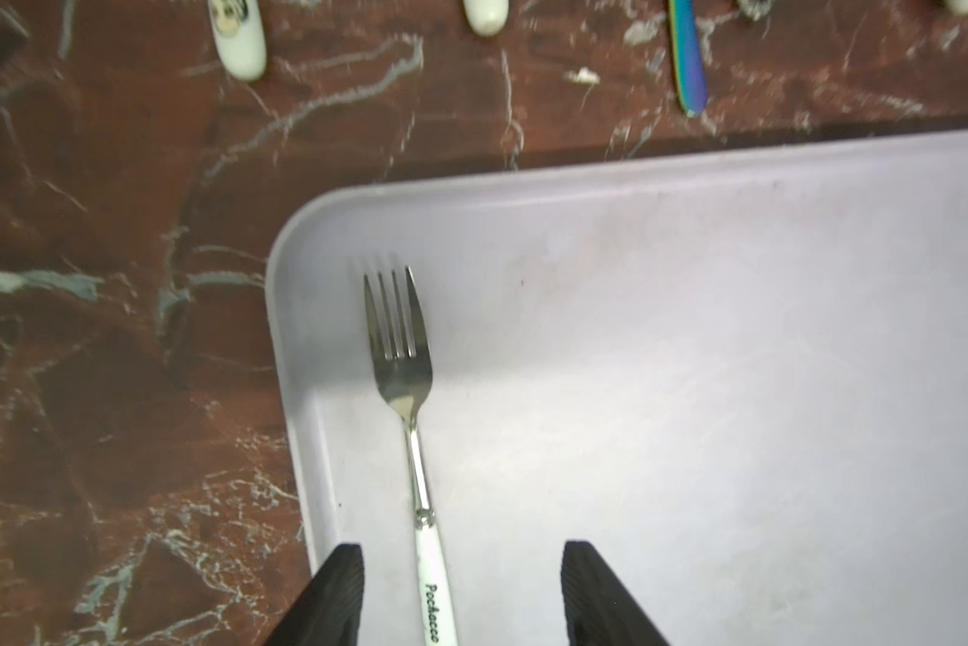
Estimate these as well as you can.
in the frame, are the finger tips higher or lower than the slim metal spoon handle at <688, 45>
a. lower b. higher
a. lower
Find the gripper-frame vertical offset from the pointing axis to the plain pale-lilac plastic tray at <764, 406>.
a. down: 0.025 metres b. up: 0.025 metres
a. down: 0.025 metres
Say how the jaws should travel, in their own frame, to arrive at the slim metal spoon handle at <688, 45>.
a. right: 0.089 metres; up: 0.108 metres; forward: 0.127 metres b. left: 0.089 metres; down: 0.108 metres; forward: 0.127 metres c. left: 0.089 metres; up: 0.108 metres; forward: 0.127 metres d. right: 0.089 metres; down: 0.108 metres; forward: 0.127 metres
a. right: 0.089 metres; up: 0.108 metres; forward: 0.127 metres
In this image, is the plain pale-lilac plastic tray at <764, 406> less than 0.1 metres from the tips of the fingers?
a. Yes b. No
b. No
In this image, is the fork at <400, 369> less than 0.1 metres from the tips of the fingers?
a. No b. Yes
b. Yes
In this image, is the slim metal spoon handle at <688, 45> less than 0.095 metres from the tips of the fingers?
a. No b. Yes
a. No
